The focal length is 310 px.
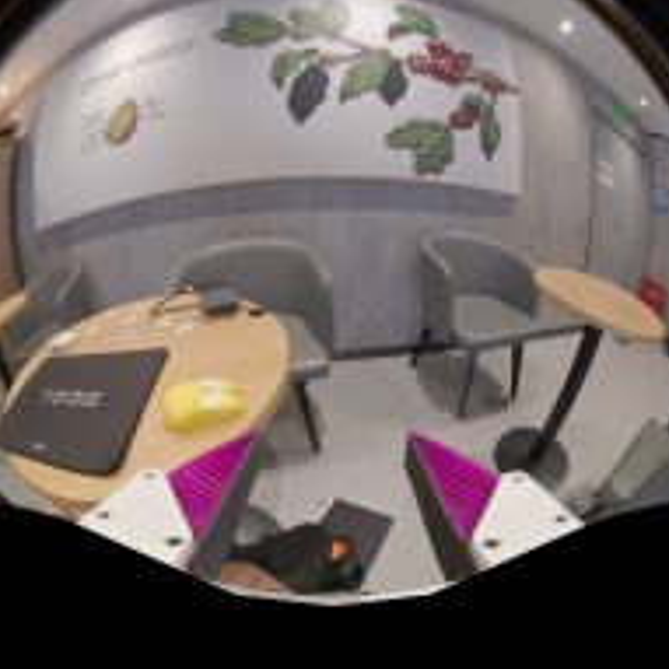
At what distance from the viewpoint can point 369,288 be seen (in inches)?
65.38

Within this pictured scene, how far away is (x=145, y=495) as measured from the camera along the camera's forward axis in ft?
0.27

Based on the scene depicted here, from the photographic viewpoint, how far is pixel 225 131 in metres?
1.12

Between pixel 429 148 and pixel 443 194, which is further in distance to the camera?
pixel 443 194

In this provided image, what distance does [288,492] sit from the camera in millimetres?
1078

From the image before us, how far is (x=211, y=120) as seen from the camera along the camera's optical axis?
1.08 m

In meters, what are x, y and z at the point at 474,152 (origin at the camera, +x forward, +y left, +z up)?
(1.294, -0.750, 0.966)

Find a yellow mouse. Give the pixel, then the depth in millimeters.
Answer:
(201, 397), 295 millimeters

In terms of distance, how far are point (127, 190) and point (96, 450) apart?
4.902 feet

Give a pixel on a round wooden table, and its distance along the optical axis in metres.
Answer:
(222, 348), 0.443 metres

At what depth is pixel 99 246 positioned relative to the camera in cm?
129.4

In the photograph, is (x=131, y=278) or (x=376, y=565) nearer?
(x=376, y=565)

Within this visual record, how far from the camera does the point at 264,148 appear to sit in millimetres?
1198

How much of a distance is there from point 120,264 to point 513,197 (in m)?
2.31

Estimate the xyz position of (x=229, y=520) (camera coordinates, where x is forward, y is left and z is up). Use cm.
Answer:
(9.7, 4.0, -7.2)

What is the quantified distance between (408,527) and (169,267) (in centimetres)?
163.5

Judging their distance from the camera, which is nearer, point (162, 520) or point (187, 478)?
point (162, 520)

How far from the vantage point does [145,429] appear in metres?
0.28

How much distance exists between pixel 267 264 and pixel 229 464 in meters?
1.22
